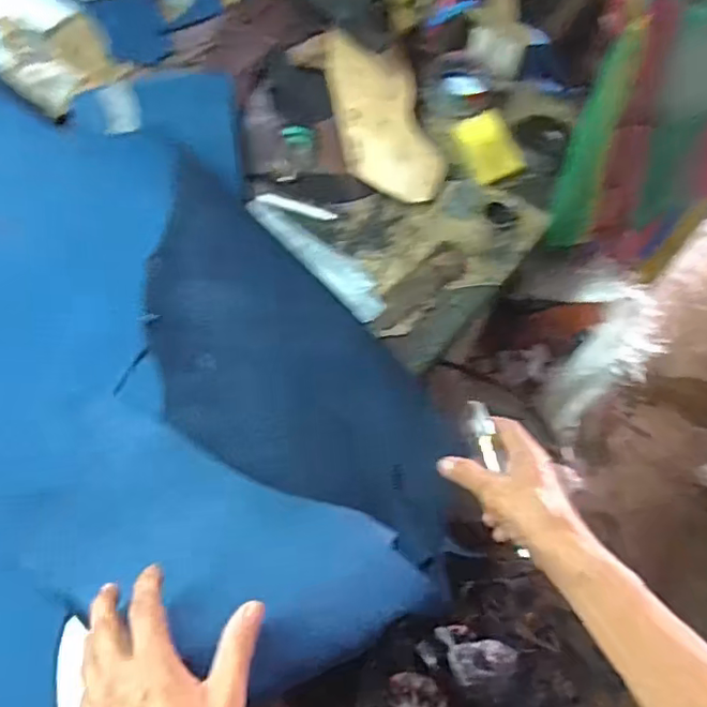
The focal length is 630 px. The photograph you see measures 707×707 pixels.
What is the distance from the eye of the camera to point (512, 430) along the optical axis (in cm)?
54.9

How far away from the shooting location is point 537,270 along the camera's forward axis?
86.8 centimetres

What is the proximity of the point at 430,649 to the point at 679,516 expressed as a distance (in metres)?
0.66

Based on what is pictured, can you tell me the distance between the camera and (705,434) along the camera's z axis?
1446mm

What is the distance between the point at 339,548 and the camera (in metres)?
0.51

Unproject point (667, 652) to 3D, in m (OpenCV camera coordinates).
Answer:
(0.199, 0.189, 0.396)

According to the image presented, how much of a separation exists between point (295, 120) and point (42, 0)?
16.80 inches

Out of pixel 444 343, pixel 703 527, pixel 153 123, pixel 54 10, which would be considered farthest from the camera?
pixel 703 527

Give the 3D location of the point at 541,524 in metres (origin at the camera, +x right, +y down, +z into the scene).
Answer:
(0.140, 0.127, 0.467)

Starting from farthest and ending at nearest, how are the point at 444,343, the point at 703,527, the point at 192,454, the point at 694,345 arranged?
the point at 694,345 → the point at 703,527 → the point at 444,343 → the point at 192,454

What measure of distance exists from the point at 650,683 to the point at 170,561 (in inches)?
14.11

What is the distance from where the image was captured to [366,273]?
0.71 metres

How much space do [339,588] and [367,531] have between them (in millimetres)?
50

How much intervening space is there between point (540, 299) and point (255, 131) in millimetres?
442

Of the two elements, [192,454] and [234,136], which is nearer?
[192,454]

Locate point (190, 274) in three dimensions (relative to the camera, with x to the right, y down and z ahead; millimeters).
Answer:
(-148, -71, 566)

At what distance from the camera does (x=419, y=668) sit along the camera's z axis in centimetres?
125.2

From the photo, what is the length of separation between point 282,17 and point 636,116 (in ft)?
1.50

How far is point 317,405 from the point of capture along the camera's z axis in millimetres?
573

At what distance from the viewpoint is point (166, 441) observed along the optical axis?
56.2cm

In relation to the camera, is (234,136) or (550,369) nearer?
(234,136)

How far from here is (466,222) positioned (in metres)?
0.73

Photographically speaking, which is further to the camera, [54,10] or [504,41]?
[54,10]
